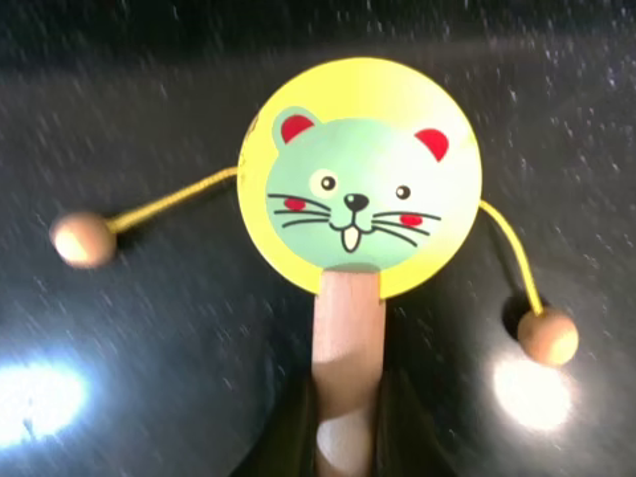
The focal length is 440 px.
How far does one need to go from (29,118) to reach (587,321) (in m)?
0.14

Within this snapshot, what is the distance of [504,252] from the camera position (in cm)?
8.8

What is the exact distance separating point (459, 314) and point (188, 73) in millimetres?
81

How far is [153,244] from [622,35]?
4.39 inches

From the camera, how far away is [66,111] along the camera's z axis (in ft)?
0.35

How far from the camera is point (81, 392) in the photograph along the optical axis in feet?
0.35

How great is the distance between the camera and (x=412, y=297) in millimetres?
92

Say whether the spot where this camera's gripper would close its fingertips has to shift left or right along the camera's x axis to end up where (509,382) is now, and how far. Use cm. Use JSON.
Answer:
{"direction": "right", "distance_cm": 3.4}

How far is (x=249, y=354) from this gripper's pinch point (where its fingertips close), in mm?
23

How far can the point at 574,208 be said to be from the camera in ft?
0.28

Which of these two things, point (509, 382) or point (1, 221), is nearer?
point (509, 382)

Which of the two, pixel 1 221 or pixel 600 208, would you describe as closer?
pixel 600 208

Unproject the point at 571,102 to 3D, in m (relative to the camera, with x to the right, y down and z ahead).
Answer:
(0.053, -0.028, 0.087)

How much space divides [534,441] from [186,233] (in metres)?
0.09

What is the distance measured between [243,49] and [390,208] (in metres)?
0.05

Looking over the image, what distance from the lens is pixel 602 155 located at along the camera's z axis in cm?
8.6

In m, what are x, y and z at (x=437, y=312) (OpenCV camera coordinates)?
(0.026, 0.016, 0.091)

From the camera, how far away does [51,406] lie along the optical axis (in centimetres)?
10.7

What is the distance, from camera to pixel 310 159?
8.5cm

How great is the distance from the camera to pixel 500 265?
88 millimetres

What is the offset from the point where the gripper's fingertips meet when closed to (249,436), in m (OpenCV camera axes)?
(-0.022, 0.014, 0.001)

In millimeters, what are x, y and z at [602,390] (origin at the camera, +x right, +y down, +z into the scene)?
(59, 32, 86)

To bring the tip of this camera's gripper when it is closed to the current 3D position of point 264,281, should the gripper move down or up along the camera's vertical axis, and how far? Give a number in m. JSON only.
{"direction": "up", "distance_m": 0.022}
